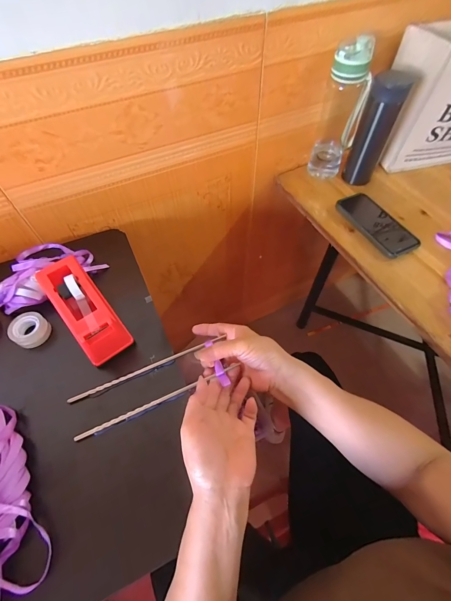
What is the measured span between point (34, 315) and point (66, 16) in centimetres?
96.5

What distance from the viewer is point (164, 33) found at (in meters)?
0.390

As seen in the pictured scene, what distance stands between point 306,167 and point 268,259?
0.342 metres

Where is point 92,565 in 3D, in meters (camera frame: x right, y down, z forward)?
(-0.139, 0.276, 0.298)

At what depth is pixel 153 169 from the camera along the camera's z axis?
0.524 meters

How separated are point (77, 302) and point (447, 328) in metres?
0.549

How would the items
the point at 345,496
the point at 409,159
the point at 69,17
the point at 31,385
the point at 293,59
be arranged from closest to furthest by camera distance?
the point at 31,385
the point at 293,59
the point at 345,496
the point at 409,159
the point at 69,17

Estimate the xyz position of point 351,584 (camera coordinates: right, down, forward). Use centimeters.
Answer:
(11.8, 26.7, 26.9)

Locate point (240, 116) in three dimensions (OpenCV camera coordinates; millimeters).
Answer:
(27, -339, 528)

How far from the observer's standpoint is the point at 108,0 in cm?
81.8

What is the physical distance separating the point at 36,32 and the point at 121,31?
242mm

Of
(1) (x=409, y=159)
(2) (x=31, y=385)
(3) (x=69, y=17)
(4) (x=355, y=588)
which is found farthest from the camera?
(3) (x=69, y=17)

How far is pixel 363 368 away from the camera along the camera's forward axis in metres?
1.255

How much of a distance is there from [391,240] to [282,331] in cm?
60.0

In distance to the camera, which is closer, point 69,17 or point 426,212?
point 426,212

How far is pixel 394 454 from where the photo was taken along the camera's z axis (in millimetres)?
331

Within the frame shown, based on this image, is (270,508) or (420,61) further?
(270,508)

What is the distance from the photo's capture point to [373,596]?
240 millimetres

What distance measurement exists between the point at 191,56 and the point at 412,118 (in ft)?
1.485

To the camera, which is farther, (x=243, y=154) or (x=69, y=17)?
(x=69, y=17)

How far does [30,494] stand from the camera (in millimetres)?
316

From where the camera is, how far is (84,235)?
0.563 meters

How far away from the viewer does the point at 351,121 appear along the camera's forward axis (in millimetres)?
572
